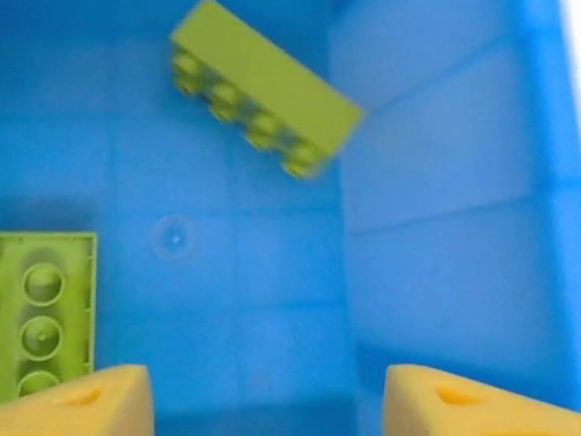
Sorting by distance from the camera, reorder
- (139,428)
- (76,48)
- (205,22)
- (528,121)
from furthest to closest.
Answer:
(76,48)
(205,22)
(528,121)
(139,428)

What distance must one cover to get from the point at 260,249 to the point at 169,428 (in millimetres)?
67

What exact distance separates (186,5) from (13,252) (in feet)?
0.35

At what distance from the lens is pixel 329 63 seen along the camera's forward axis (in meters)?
0.24

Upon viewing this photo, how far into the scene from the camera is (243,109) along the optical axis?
0.20 metres

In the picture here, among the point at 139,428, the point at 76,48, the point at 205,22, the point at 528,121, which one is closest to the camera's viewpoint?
the point at 139,428

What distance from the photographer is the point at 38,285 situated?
0.19 metres

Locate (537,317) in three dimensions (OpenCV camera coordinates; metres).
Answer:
(0.053, 0.021, 0.137)

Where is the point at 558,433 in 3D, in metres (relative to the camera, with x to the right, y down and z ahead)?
(0.030, 0.024, 0.073)

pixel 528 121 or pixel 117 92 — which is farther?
pixel 117 92

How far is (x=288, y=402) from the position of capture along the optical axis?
0.723 ft

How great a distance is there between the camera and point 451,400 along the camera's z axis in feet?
0.27

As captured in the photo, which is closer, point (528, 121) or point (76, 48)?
point (528, 121)

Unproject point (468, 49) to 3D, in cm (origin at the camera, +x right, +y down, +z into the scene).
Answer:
(4.5, -4.3, 15.7)

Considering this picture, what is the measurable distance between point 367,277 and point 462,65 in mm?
85

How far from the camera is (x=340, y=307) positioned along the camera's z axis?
0.23m

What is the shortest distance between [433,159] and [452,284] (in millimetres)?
34

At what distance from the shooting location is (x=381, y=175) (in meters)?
0.20

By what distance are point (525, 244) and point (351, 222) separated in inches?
3.64

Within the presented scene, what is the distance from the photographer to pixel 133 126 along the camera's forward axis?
21.3 cm

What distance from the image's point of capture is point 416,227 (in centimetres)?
18.5

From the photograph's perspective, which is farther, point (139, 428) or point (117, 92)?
point (117, 92)

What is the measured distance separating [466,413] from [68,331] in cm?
14.5
